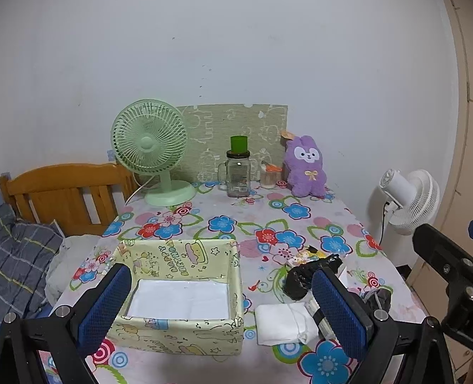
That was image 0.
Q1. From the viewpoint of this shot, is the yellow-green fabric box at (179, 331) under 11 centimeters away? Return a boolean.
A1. false

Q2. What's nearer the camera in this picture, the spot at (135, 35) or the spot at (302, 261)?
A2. spot at (302, 261)

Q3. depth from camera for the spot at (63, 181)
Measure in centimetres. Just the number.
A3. 73.4

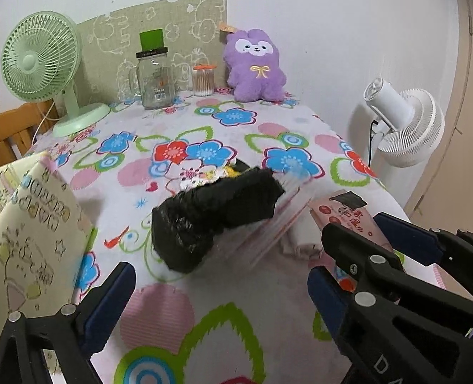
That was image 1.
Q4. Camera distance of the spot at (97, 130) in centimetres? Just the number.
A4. 38.6

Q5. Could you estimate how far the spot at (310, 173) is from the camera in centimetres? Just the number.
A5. 26.2

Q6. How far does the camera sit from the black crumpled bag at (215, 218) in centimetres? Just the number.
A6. 14.2

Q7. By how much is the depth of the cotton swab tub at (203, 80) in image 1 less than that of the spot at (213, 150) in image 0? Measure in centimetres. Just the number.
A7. 29.6

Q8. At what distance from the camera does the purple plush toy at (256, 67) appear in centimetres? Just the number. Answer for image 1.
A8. 43.3

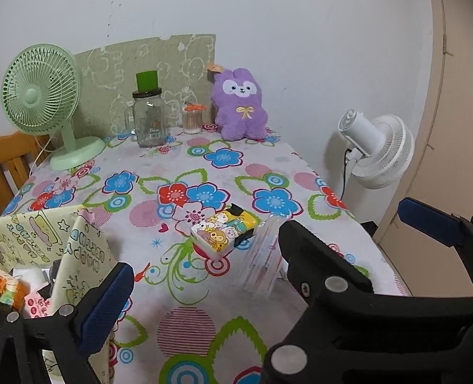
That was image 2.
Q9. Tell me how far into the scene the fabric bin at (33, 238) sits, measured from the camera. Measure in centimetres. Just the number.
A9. 16.2

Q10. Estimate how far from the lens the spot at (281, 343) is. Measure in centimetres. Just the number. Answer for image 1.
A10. 11.9

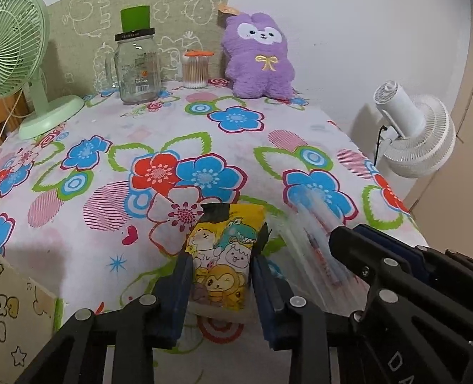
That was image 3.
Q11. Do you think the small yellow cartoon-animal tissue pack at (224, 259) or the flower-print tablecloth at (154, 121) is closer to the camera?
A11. small yellow cartoon-animal tissue pack

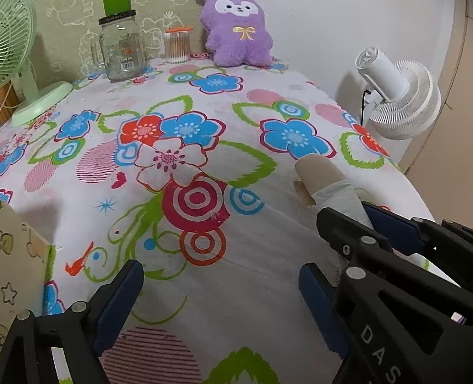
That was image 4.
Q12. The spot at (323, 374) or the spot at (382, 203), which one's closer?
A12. spot at (323, 374)

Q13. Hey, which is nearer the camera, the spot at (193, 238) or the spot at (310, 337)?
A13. spot at (310, 337)

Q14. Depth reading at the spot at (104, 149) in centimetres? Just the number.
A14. 19.8

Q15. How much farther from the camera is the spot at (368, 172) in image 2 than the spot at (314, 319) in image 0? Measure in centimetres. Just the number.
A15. 36.2

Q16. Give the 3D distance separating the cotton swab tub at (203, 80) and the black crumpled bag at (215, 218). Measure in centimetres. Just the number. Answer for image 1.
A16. 45.0

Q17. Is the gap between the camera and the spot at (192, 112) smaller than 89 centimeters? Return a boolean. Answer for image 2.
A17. true

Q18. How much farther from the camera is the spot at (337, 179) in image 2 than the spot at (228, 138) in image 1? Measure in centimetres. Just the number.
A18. 60.5

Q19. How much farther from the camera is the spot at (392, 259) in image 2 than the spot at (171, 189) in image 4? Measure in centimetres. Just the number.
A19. 93.6

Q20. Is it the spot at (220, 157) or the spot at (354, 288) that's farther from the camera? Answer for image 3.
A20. spot at (220, 157)

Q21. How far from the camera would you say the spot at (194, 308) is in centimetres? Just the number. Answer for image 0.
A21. 31.0

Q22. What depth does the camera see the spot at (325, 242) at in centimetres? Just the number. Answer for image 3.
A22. 16.8

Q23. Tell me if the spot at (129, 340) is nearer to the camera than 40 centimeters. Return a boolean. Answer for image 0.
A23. true

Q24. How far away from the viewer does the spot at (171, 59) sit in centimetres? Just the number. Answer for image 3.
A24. 42.4

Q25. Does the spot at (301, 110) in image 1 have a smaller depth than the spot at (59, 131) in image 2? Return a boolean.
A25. true

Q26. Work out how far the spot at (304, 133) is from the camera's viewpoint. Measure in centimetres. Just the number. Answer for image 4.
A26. 22.7

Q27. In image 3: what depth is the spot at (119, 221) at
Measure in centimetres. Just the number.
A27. 16.5

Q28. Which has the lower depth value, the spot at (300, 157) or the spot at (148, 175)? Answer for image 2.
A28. spot at (148, 175)

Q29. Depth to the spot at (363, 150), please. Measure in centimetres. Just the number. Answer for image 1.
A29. 79.2

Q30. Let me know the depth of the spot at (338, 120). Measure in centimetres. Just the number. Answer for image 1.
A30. 68.9

